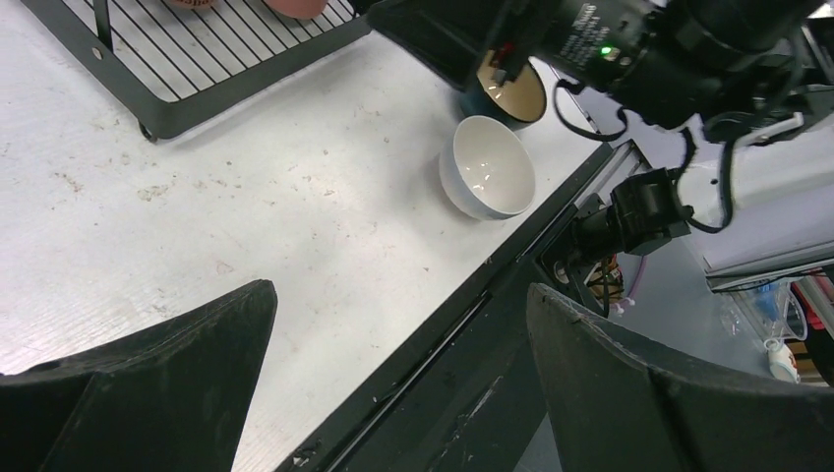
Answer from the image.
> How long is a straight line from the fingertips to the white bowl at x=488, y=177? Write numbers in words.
thirty-eight centimetres
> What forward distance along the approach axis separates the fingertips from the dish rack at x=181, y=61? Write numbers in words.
twenty-eight centimetres
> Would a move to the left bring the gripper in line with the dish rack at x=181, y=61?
yes
